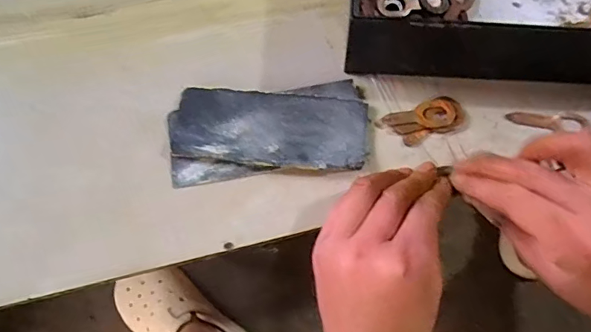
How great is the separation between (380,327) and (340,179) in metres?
0.104

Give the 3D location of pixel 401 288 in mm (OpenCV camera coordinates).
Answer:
(57, 66, 256)

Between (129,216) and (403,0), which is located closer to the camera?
(129,216)

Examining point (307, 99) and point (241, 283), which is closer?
point (307, 99)

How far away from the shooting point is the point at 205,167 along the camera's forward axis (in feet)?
1.094

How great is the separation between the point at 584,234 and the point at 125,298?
0.610 m

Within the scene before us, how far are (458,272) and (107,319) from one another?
0.540 m

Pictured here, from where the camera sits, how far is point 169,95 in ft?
1.147

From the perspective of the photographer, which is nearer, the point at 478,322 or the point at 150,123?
the point at 150,123

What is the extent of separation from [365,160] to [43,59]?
0.251m

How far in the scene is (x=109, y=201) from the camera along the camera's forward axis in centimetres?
32.6

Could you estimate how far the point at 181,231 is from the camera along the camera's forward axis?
1.047ft

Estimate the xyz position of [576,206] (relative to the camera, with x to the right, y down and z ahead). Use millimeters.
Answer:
(156, 22, 265)

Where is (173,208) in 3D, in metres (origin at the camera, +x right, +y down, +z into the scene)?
(-0.083, 0.029, 0.326)

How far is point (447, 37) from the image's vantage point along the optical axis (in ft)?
1.102

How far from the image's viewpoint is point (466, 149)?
0.334m

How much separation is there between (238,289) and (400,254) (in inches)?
21.27

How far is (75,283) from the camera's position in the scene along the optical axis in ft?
1.026

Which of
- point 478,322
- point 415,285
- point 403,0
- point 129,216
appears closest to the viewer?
point 415,285

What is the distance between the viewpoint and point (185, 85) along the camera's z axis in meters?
0.353

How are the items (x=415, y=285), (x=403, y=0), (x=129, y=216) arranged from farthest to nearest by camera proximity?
1. (x=403, y=0)
2. (x=129, y=216)
3. (x=415, y=285)

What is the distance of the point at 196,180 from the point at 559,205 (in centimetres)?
22.7

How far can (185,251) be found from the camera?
314mm
